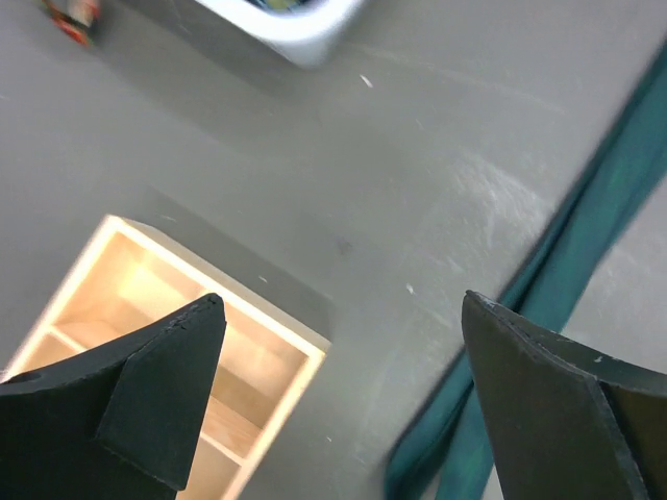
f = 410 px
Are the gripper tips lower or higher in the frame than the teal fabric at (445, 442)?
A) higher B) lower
A
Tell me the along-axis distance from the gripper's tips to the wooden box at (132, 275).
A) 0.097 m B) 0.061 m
A
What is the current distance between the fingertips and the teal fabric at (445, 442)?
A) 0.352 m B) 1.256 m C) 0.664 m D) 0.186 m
D
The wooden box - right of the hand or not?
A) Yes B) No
B
